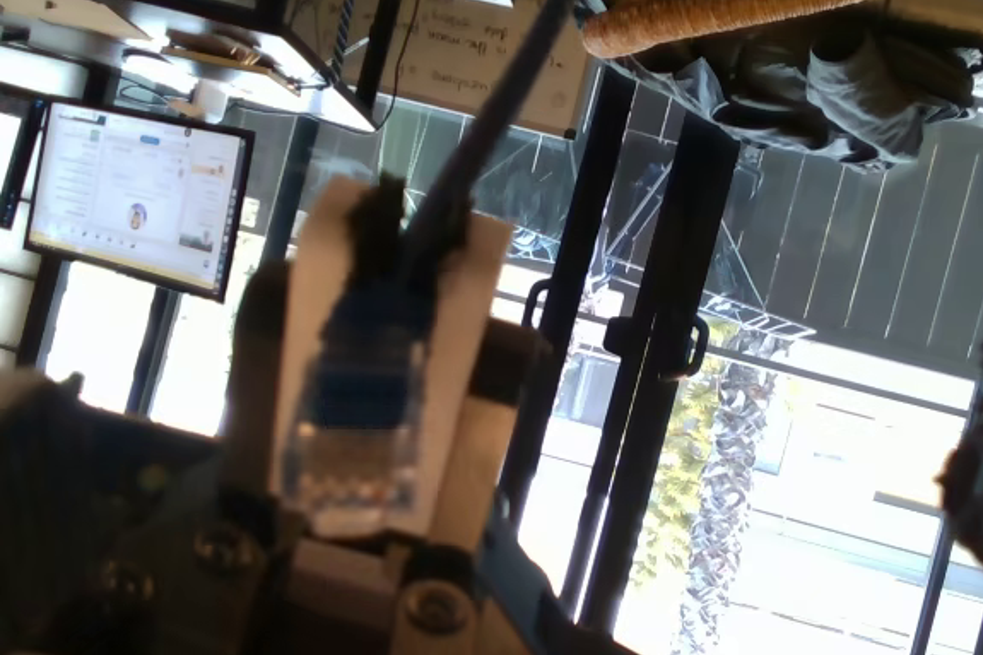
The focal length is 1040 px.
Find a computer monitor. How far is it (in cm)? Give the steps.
Position in the image: (139, 192)
Edges: (124, 271), (151, 116)
Apparent size = √((151 − 124)² + (271 − 116)²) = 157 px
Actual size ≈ 32.7 cm
Distance = focal length × actual size / apparent size = 1040 × 32.7 / 157 = 216.6 cm
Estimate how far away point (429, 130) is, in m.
3.152
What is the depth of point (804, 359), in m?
3.296
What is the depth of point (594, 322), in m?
3.096
